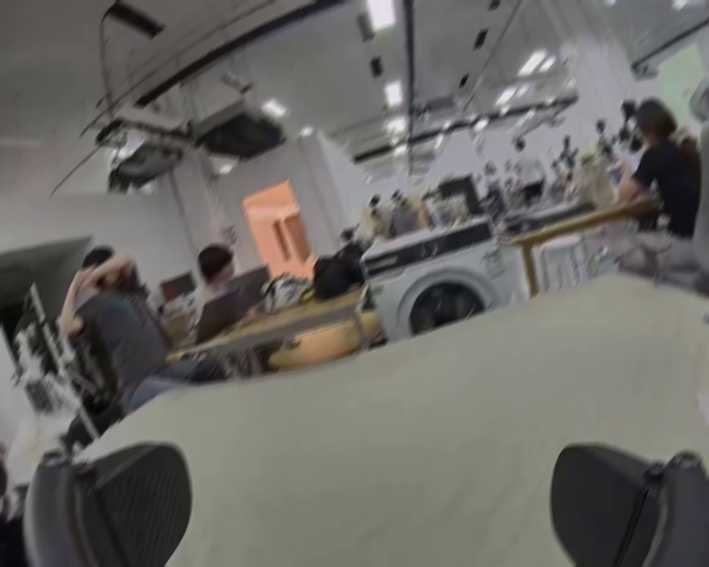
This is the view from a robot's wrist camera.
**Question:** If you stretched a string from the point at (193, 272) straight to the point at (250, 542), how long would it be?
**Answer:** 6.29 m

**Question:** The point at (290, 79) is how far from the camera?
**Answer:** 6.99 m

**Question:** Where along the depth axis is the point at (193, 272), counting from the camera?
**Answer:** 5.95 m

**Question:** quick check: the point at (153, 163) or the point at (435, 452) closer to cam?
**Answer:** the point at (435, 452)

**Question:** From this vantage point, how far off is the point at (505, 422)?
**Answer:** 0.52 m

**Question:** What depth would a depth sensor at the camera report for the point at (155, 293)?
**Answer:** 4.95 m

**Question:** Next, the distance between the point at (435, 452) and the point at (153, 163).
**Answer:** 6.32 m

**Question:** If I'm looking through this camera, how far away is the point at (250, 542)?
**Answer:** 0.40 m

